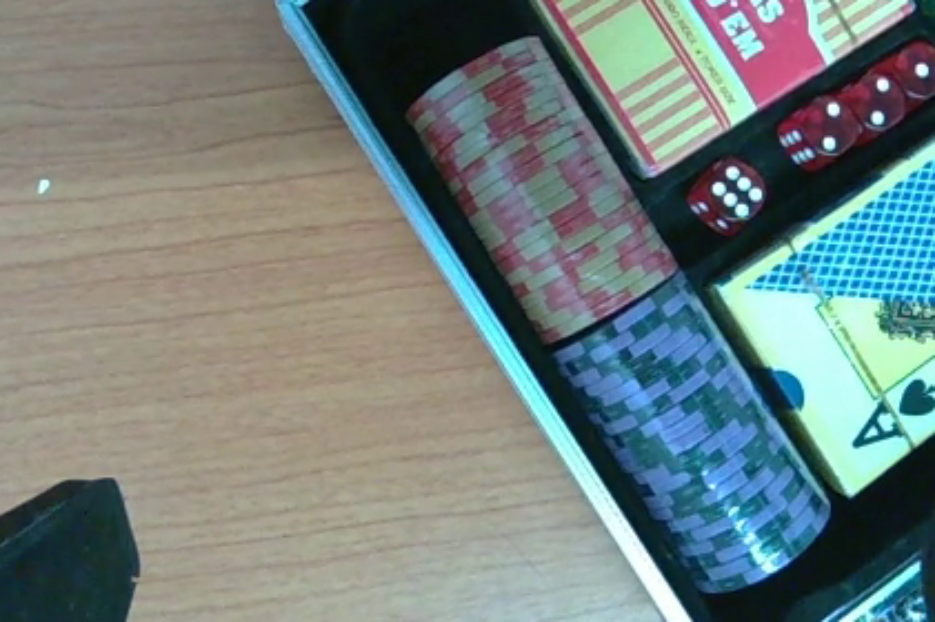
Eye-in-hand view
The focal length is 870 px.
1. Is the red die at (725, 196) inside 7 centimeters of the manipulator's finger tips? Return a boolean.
false
